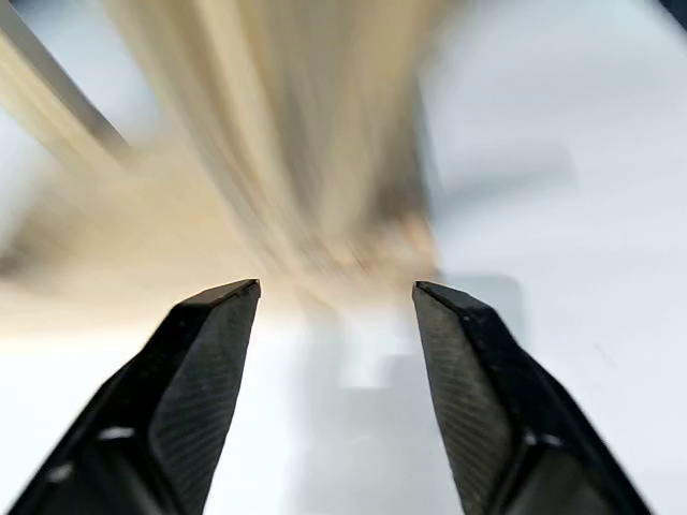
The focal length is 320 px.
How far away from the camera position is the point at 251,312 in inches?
3.78

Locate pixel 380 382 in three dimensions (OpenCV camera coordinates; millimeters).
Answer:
(13, 39, 117)

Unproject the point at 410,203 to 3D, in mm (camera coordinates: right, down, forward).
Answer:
(31, -34, 155)

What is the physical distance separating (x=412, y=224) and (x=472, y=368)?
9.7cm

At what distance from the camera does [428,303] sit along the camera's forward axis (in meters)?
0.086

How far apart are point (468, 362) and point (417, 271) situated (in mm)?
78

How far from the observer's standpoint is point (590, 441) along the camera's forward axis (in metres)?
0.057

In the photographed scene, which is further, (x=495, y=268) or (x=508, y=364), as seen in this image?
(x=495, y=268)

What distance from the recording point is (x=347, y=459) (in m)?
0.105

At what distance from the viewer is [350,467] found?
10.4 centimetres

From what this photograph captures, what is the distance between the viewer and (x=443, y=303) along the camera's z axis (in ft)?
0.250

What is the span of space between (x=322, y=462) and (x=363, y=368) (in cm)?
3.3

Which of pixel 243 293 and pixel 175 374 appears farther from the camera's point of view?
pixel 243 293

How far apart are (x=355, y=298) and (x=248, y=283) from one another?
0.054 meters

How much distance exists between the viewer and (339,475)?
0.340 ft

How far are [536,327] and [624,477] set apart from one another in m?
0.073

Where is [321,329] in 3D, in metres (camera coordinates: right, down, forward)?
(-0.009, 0.022, 0.130)

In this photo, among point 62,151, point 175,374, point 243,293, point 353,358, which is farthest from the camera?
point 62,151

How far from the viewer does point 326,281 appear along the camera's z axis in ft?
0.459

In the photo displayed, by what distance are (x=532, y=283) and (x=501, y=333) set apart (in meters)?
0.078

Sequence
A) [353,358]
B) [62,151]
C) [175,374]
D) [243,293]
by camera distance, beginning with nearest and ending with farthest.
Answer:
[175,374] < [243,293] < [353,358] < [62,151]

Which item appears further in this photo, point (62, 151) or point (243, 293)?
point (62, 151)

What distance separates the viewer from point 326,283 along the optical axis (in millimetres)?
140
